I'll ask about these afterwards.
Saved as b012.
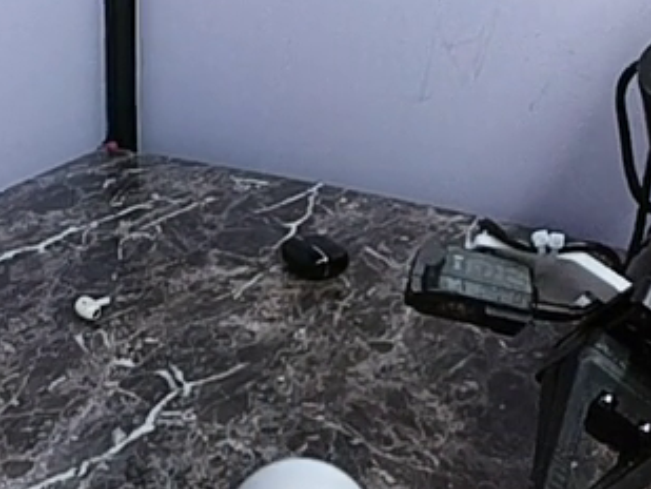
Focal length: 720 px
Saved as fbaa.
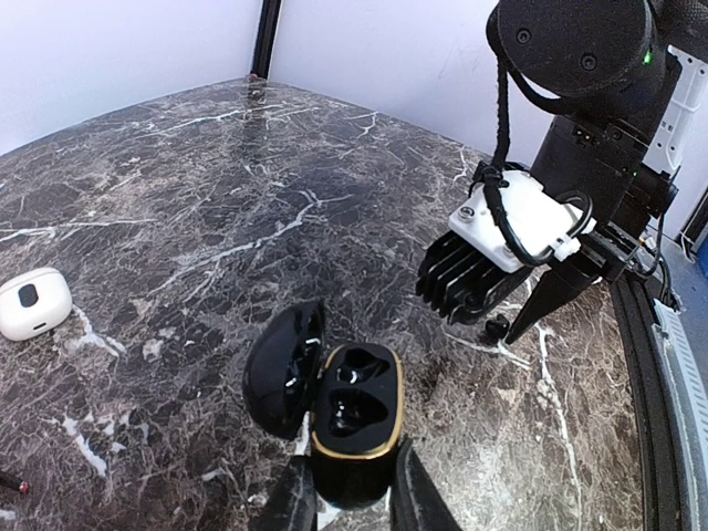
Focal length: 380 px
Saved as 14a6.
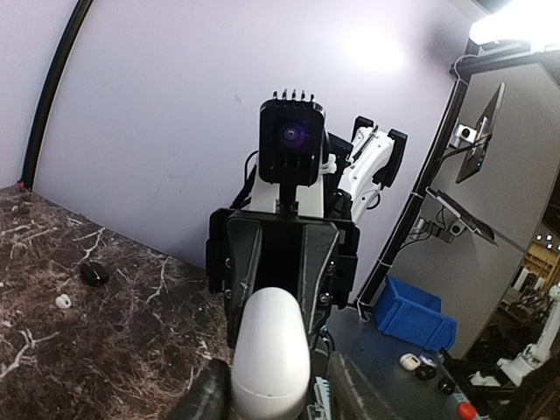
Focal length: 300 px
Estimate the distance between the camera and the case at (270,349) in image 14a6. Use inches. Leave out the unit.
3.1
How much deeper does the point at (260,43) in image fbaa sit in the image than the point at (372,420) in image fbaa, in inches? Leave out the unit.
25.5
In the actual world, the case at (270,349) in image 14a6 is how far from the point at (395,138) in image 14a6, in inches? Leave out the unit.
17.8
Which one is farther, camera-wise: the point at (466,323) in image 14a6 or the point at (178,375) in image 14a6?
point at (466,323) in image 14a6
